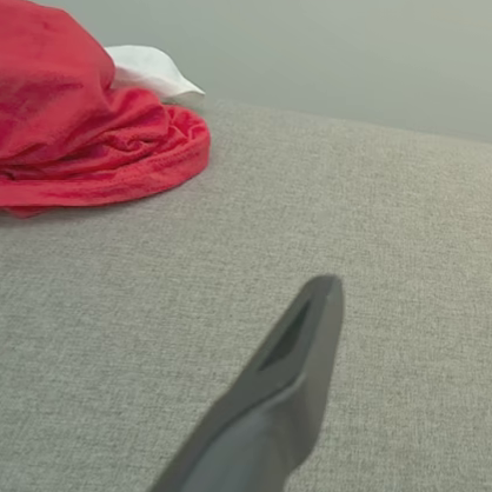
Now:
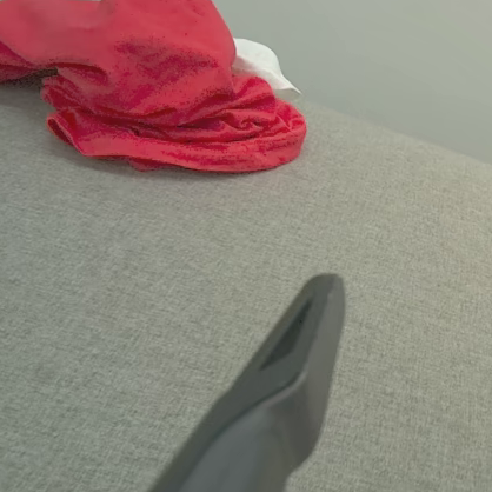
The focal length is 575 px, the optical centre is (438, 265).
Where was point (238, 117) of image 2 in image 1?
[122, 137]
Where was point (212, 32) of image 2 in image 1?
[72, 48]
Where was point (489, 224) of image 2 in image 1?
[428, 205]
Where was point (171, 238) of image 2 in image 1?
[61, 292]
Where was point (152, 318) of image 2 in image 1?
[42, 393]
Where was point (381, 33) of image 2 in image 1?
[301, 8]
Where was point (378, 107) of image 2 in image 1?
[313, 88]
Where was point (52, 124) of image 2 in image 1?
out of view
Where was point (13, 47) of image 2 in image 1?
out of view
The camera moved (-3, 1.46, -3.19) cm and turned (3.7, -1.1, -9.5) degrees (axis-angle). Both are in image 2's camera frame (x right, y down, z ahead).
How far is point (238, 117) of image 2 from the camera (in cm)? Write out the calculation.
Match in image 1: (122, 137)
Lens distortion: small
Corrected for the turn = (122, 137) rotated by (-3.7, 1.1, 9.5) degrees = (162, 128)
Shift in x = 162 - 238 = -76 px
Pixels from centre = 162 - 438 = -276 px
Depth = (focal length · move right - pixels from centre · move ahead) / shift = (575 · (-3) - (-276) · (-3.19)) / (-76) = (-1725 - 880.44) / (-76) = -2605.44 / (-76) = 34.3 cm
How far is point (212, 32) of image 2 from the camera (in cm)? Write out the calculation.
Match in image 1: (72, 48)
Lens distortion: too large to triangulate
Estimated depth ≈ 32.4 cm
